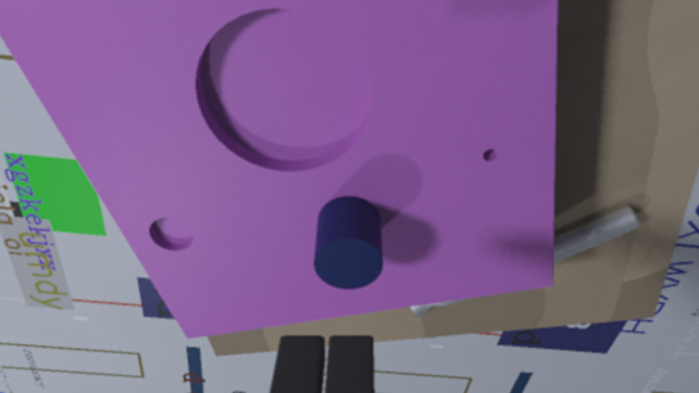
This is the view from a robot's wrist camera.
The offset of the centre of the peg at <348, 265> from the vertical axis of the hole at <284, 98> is 5.3cm.
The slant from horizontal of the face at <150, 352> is 0°.
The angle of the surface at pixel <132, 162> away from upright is 90°.
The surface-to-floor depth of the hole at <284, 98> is 0.7cm.
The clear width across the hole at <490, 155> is 0.5cm.
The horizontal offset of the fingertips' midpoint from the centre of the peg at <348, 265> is 2.0cm.
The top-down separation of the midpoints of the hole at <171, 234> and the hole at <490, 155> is 11.9cm.
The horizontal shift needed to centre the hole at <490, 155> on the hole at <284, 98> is 7.1cm.
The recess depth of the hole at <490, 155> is 0.5cm.
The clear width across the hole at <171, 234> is 1.6cm.
